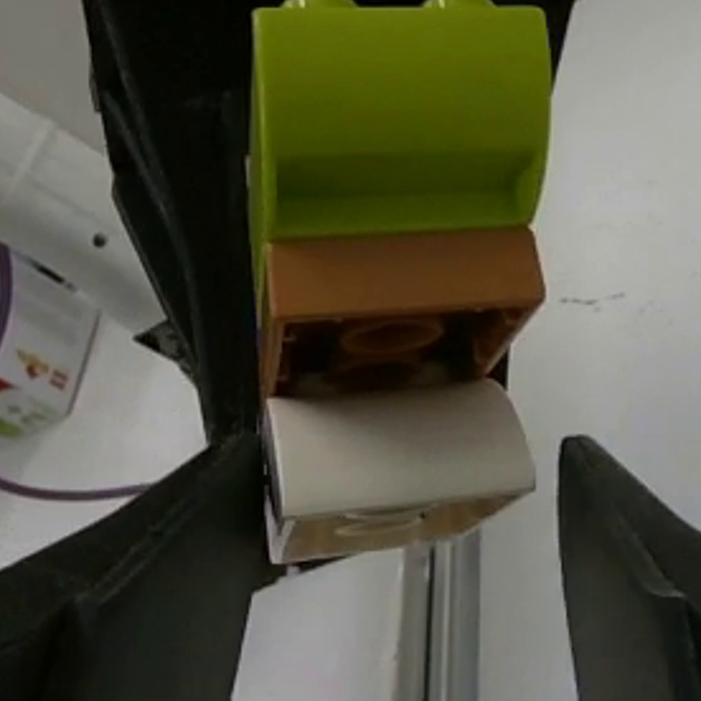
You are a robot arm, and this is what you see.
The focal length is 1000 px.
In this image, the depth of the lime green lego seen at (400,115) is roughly 105 millimeters.
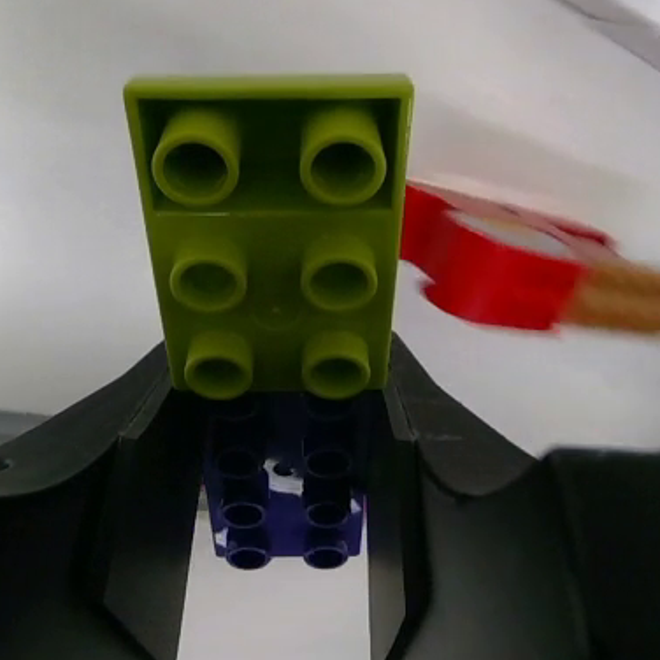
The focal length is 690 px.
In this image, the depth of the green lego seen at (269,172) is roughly 91 millimeters.
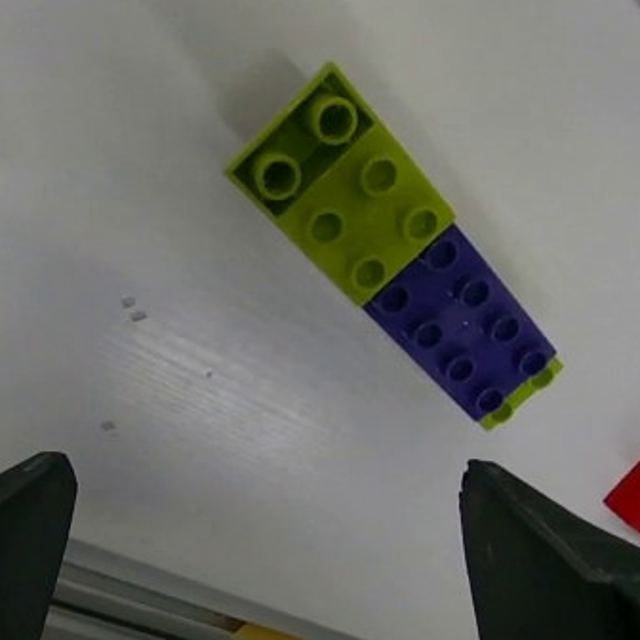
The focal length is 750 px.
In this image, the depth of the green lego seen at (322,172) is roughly 161 millimeters.
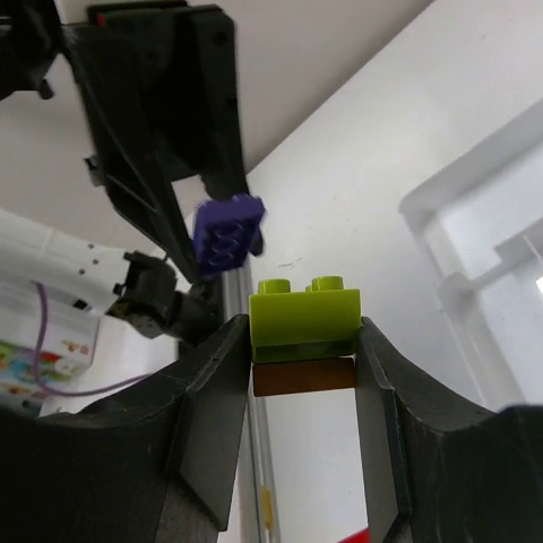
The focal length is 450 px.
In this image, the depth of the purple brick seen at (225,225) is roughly 206 millimeters.
